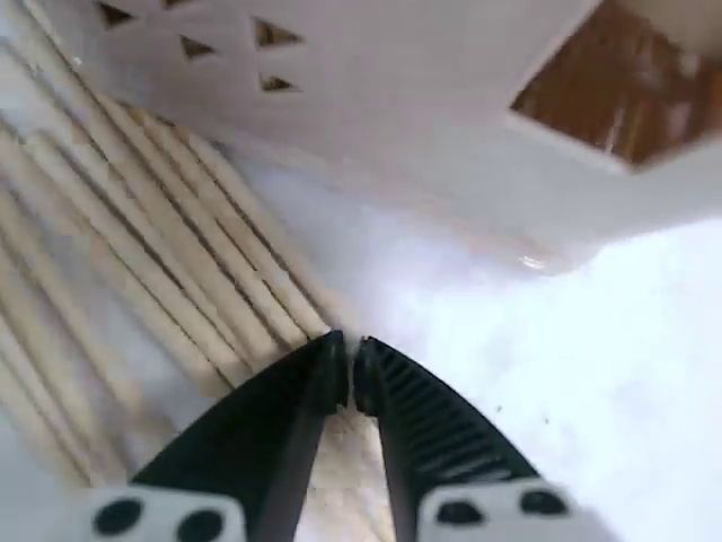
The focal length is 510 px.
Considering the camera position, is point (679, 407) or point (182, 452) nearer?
point (182, 452)

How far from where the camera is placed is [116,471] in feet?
0.410

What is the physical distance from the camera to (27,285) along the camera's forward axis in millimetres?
124

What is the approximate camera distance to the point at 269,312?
5.16 inches

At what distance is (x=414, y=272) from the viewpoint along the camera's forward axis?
13.7 cm

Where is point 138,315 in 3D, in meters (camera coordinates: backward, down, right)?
(-0.127, 0.011, -0.058)

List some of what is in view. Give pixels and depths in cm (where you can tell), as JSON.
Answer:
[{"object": "basket wall", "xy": [372, 102]}, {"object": "loose chopsticks", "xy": [170, 237], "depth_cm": 12.8}]

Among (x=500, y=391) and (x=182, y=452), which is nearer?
(x=182, y=452)

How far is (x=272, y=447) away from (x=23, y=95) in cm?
10.6

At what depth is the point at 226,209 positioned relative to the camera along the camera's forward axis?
0.428 ft

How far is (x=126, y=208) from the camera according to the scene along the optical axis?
127mm

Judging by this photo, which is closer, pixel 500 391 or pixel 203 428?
pixel 203 428

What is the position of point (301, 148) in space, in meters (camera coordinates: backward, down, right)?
(-0.124, -0.030, -0.017)

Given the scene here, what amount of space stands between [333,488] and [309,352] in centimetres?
3.7

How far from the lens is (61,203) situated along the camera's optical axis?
0.125m

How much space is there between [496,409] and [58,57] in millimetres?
144

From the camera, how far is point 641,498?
0.462 feet

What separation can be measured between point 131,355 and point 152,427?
1.9 centimetres
